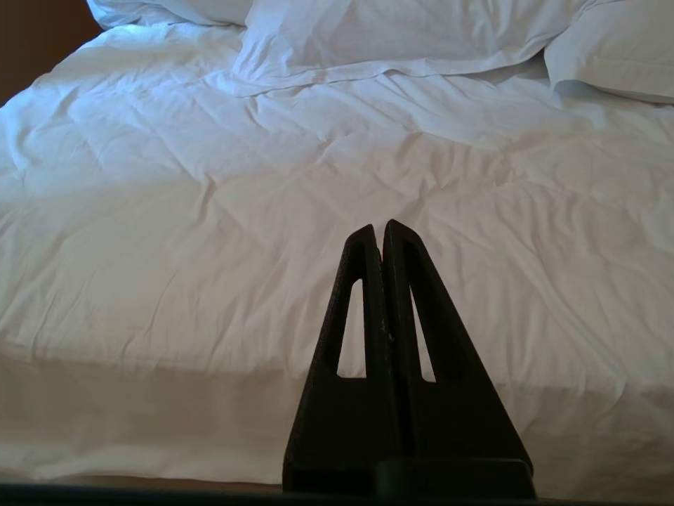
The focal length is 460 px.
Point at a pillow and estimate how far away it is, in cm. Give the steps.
Location: (319, 41)
Opposite edges: (242, 47), (541, 47)
Apparent size = 541 - 242 = 299 px
True size ≈ 62.2 cm
Distance from the camera = focal length × true size / apparent size = 460 × 62.2 / 299 = 95.7 cm
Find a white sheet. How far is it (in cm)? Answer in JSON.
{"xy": [122, 225], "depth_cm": 62.1}
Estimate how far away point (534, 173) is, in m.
0.696
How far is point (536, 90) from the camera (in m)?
0.903
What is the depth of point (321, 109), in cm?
86.2
